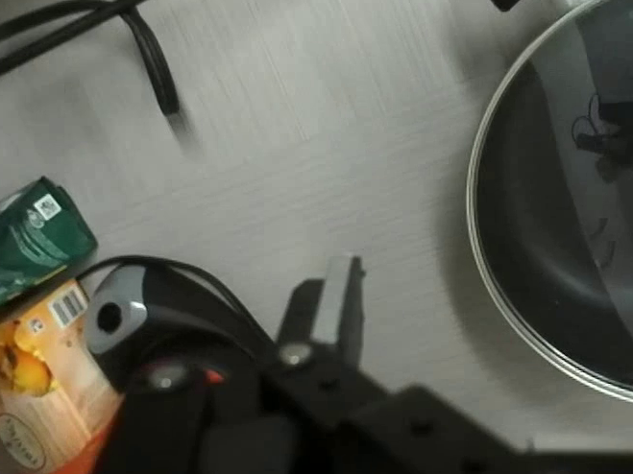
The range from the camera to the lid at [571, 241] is 0.41 m.
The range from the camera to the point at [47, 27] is 0.58 m.
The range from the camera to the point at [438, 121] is 0.51 m.
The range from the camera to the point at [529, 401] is 0.55 m.
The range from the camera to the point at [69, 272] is 0.64 m.
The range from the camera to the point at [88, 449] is 0.62 m.
